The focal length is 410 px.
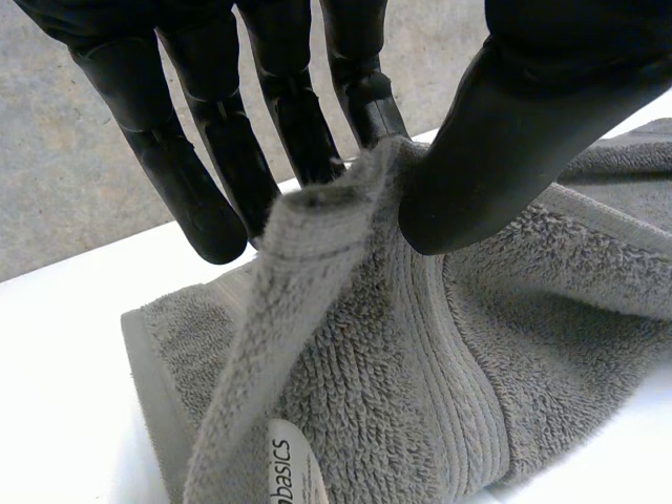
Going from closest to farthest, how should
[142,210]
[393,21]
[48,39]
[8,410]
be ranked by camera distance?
1. [8,410]
2. [48,39]
3. [142,210]
4. [393,21]

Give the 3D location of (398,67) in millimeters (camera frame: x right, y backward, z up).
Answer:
(108, -725, 332)

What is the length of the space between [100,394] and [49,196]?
0.325 meters

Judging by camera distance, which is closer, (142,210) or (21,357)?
(21,357)

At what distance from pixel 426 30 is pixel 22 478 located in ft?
2.651

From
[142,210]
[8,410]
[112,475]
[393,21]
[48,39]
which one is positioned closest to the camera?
[112,475]

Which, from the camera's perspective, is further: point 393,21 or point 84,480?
point 393,21

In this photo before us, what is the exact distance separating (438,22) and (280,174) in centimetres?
40.8

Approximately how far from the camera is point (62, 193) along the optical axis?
0.524 metres

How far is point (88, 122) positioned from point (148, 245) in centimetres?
17.0

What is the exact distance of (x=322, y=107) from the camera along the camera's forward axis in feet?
2.216

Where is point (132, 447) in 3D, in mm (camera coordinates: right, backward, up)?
(-135, -270, -127)

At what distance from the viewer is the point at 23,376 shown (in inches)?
13.92

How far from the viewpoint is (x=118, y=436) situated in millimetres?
281

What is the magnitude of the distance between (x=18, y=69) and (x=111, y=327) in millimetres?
328

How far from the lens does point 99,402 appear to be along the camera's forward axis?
31.1 centimetres

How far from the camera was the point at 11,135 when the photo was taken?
1.581 feet

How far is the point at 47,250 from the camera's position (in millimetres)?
533

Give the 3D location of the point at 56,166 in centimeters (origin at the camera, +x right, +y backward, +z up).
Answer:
(-35.2, -51.2, 11.2)

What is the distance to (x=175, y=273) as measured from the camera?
18.27 inches

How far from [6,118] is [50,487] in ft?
1.405

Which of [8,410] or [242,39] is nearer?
[8,410]

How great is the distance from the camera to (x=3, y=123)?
47.5 cm
